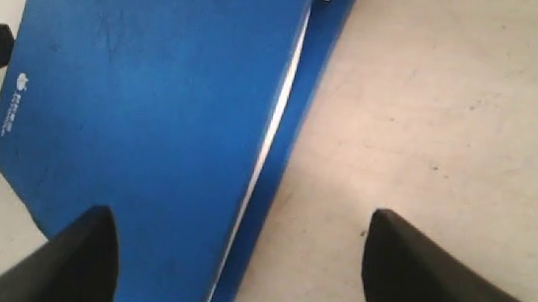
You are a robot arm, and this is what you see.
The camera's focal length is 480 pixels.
| remaining stroke from fingertips to the binder near (177, 35) | 6.7 centimetres |
| fingertip centering move for the binder near (177, 35) | left 2.3 centimetres / up 3.8 centimetres |
